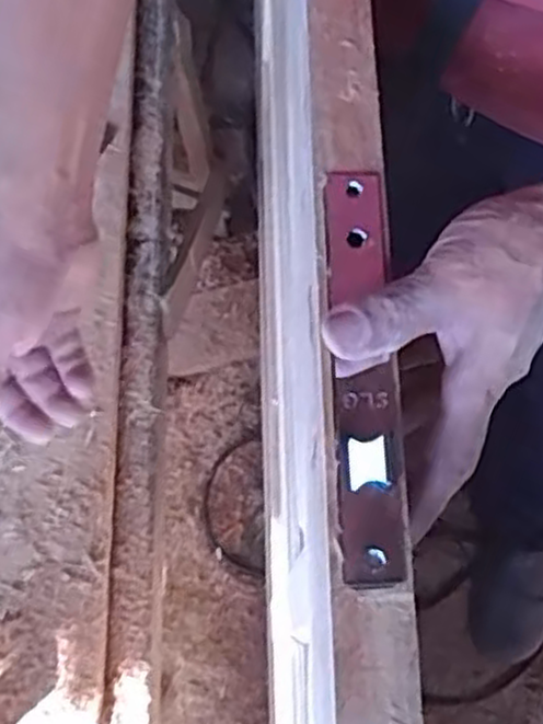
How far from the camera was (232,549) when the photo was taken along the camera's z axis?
1.146 metres

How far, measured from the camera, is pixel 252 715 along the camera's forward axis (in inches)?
42.79

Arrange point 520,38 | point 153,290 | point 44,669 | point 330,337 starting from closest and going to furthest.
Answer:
point 330,337 < point 520,38 < point 44,669 < point 153,290

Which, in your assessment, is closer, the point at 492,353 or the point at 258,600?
the point at 492,353

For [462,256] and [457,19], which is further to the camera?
[457,19]

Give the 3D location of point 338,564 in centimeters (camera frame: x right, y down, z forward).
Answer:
(2.4, 7.1, 29.4)

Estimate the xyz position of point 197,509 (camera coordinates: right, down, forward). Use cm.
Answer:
(-9.9, 20.3, 116.4)

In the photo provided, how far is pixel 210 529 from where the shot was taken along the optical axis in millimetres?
1153

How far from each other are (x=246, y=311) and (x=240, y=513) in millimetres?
282

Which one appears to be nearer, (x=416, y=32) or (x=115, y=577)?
(x=416, y=32)

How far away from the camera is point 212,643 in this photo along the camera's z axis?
1106 mm

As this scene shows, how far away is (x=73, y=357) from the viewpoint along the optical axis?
1.686 ft

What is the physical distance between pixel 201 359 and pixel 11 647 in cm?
60.8

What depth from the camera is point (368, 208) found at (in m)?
0.340

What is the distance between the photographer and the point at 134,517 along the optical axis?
0.703 m

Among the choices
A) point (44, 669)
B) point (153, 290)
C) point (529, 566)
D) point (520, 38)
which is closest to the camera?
point (520, 38)

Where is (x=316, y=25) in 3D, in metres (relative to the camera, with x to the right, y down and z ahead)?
(0.020, -0.146, 0.370)

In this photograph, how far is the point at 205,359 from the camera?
120.3 cm

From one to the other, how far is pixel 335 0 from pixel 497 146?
0.978 ft

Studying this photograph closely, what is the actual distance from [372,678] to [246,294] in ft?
3.134

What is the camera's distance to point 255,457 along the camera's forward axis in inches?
47.28

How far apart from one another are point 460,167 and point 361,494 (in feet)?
1.362
